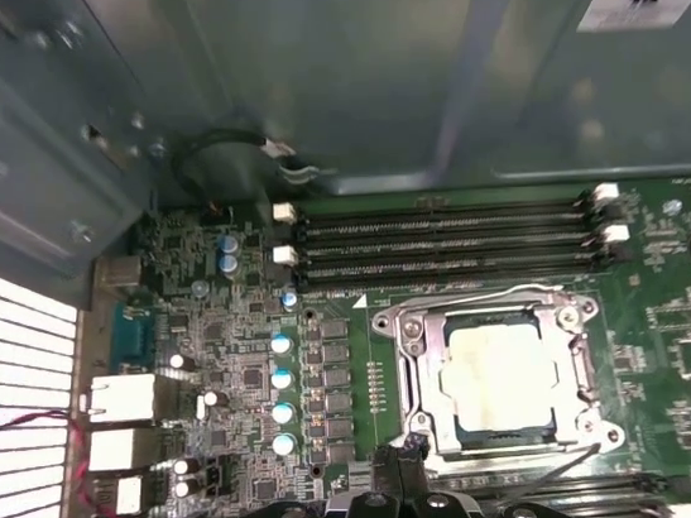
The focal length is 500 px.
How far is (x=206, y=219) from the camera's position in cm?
24.4

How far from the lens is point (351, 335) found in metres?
0.224

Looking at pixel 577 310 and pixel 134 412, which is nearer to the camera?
pixel 134 412

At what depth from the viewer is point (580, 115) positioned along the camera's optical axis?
19.3cm

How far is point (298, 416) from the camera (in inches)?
8.43

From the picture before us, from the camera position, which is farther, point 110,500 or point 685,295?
point 685,295

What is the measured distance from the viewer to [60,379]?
7.03 inches

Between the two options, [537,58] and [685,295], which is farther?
[685,295]

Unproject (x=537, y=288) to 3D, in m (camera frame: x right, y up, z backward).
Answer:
(0.088, -0.014, -0.224)

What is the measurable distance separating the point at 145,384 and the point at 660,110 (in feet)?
0.742

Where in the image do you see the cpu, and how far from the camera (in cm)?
[502, 372], 20.9 cm

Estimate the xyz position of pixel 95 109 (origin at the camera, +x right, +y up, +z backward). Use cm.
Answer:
(-7.7, 4.6, -15.8)

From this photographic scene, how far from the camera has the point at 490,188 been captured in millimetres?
243

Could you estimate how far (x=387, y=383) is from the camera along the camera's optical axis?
217mm

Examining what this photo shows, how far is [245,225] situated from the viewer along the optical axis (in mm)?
243

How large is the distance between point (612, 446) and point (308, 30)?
0.657 feet

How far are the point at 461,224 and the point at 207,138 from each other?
4.72 inches

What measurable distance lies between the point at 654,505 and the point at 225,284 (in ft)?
0.668
